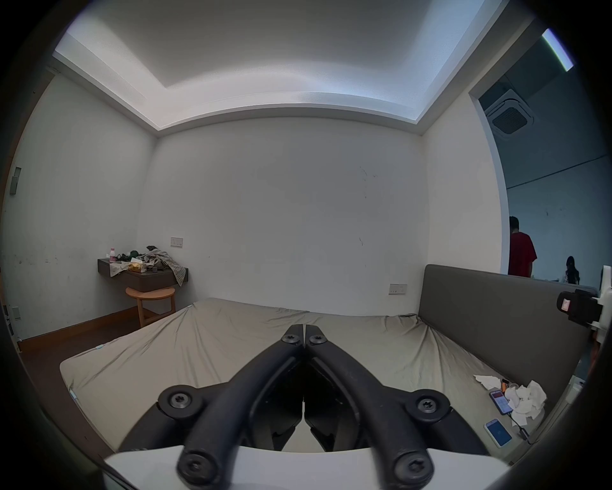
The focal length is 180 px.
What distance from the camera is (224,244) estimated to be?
5.118 ft

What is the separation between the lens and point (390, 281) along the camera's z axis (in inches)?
58.09

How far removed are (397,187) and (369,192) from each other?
0.965ft

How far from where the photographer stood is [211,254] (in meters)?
1.56

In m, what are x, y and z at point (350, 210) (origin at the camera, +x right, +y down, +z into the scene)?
(0.379, -0.303, 1.510)

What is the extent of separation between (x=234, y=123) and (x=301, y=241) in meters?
1.49

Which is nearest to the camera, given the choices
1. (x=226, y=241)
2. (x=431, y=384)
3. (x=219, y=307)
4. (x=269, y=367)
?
(x=269, y=367)

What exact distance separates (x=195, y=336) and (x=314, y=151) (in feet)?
5.64

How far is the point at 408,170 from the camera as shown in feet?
4.86

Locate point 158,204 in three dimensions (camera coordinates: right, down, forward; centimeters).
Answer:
(-170.5, -48.2, 161.0)

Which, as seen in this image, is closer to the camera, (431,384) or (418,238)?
(431,384)

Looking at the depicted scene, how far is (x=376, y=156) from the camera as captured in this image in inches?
59.21

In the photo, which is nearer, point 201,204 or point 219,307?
point 219,307

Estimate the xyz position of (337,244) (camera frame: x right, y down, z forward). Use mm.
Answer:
(259, -16, 1511)

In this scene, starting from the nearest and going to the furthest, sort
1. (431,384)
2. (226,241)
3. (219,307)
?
(431,384) < (219,307) < (226,241)

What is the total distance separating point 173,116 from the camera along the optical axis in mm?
1553

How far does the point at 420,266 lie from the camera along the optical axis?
1.46m

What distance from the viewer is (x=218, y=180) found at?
1.58m

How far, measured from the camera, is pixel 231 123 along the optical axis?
5.220 feet

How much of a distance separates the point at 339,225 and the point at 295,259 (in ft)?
1.55

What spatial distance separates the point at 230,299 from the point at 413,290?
66.50 inches

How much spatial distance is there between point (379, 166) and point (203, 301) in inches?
79.38
